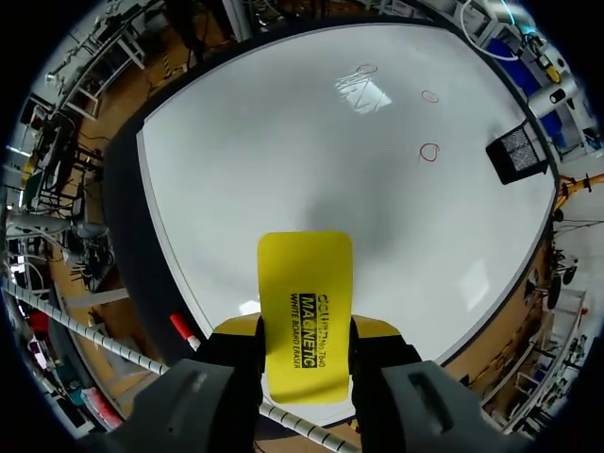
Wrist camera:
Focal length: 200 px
the depth at the point at (358, 181)?
Options: 9.6 cm | 21.0 cm
21.0 cm
Find the depth of the yellow eraser seen at (304, 274).
Options: 9.3 cm | 3.7 cm | 5.8 cm | 14.8 cm
9.3 cm
Could you estimate how far the point at (363, 175) is from the camera?
Options: 30.4 cm | 21.0 cm
21.0 cm
Which is nearer to us in this shot, the point at (319, 366) or the point at (199, 272)?
Options: the point at (319, 366) | the point at (199, 272)
the point at (319, 366)
dist the point at (319, 366) to the yellow eraser seen at (304, 274)?
Options: 5.2 cm | 2.6 cm
5.2 cm
Let me check the distance from the point at (360, 201) to the point at (363, 175).
Options: 0.8 cm | 1.6 cm | 3.1 cm | 6.0 cm
3.1 cm
